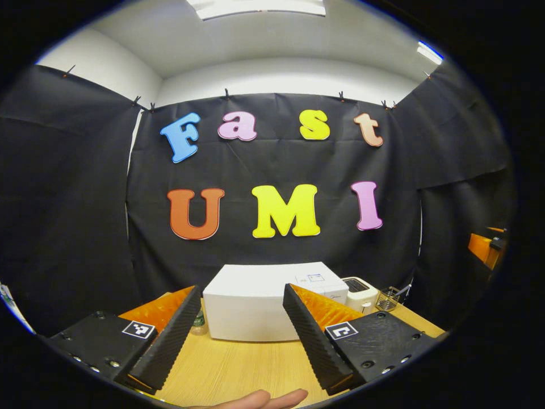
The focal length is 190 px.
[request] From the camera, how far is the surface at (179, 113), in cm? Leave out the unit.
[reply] 89.8
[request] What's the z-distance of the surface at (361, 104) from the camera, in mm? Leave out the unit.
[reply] 986
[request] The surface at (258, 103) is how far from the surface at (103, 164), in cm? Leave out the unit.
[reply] 97.8
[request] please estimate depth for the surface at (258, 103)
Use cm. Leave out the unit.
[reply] 97.1
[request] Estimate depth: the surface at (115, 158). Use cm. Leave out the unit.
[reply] 66.6
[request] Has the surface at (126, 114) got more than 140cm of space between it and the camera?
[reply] nope
